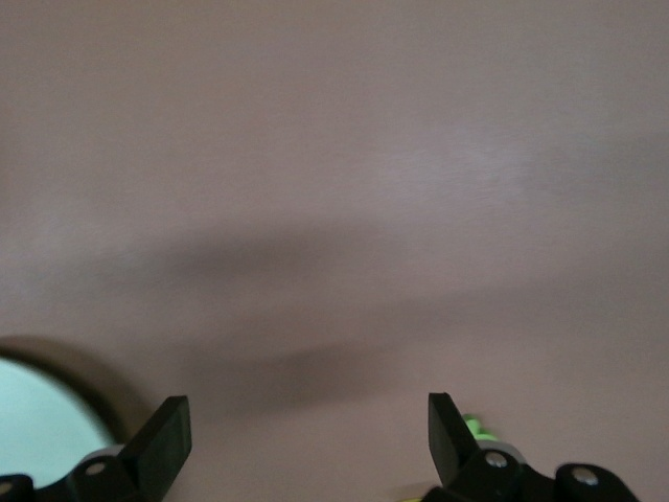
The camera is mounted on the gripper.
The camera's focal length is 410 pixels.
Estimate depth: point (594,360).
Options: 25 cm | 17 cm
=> 25 cm
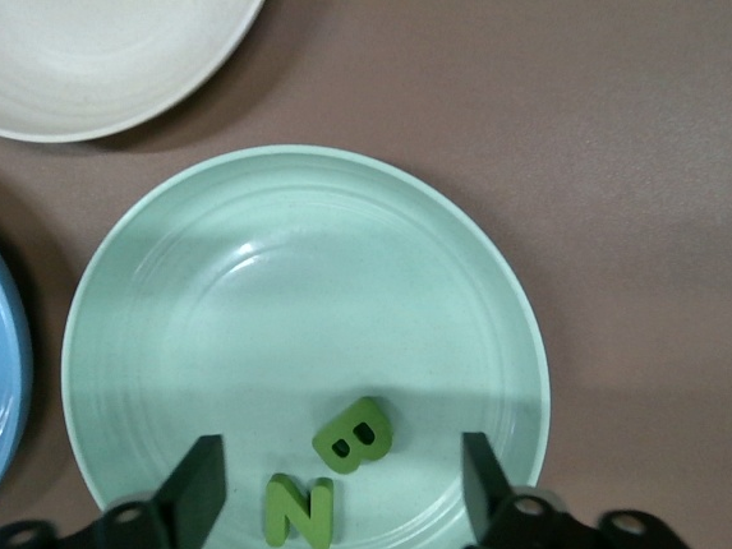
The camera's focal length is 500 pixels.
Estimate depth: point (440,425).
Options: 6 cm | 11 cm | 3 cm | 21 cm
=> 21 cm
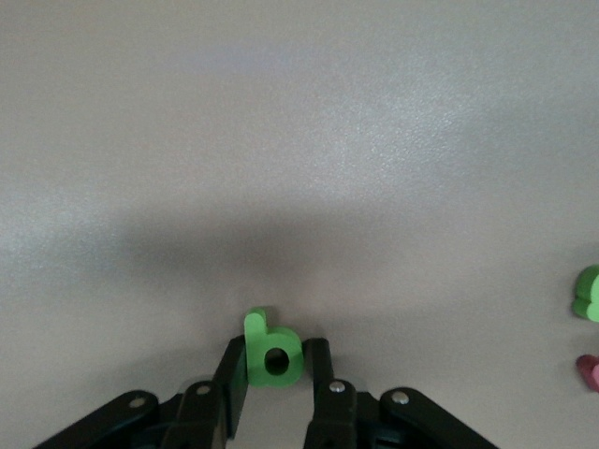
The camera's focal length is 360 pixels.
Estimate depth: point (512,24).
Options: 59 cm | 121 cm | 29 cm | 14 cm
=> 14 cm
